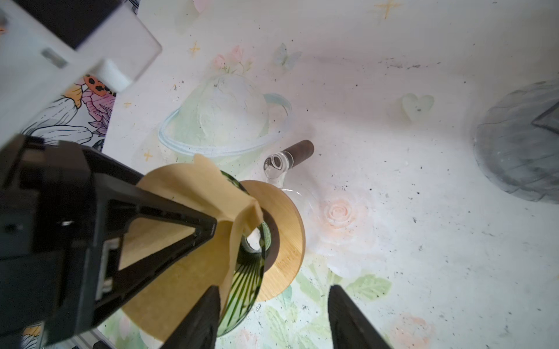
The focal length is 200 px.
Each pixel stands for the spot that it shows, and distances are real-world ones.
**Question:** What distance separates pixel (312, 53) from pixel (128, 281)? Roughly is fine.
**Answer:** Straight-line distance, pixel (312, 53) to pixel (128, 281): 0.33 meters.

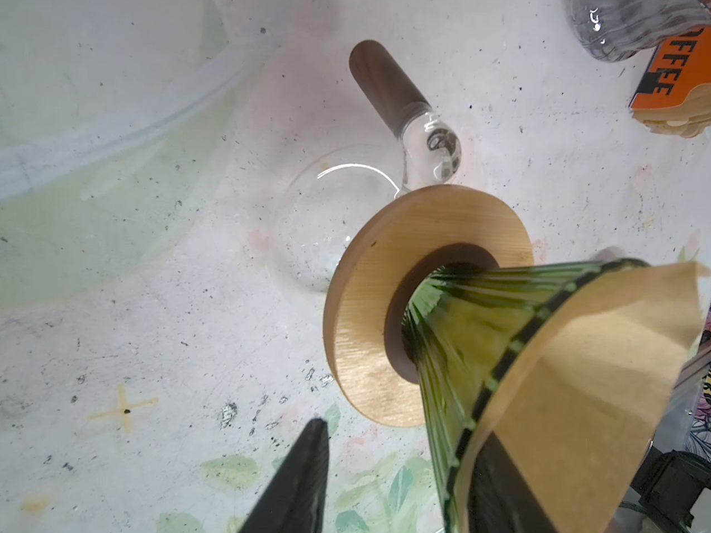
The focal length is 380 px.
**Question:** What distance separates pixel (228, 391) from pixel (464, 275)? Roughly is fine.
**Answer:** Straight-line distance, pixel (228, 391) to pixel (464, 275): 0.19 meters.

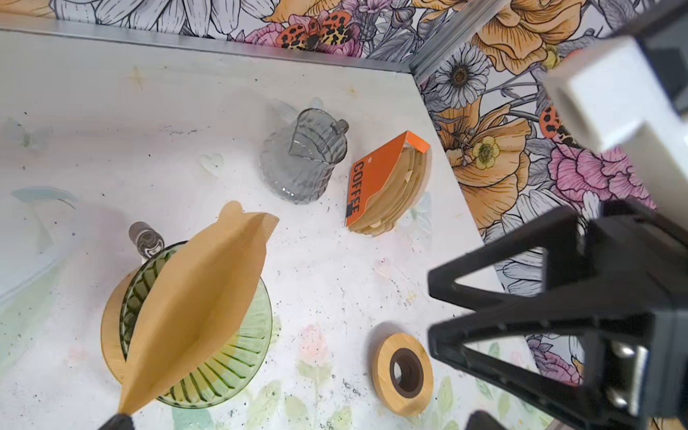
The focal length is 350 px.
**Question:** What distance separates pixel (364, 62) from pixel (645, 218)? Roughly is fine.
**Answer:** Straight-line distance, pixel (364, 62) to pixel (645, 218): 0.66 meters.

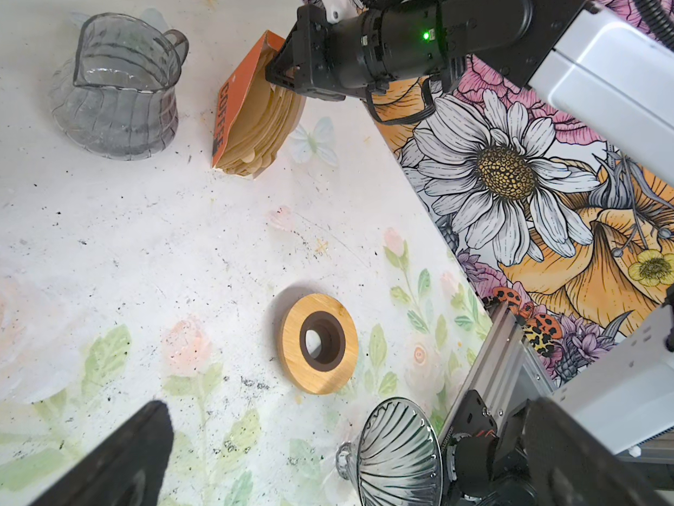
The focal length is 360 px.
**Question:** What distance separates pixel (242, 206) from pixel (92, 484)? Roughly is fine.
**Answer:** Straight-line distance, pixel (242, 206) to pixel (92, 484): 0.38 meters.

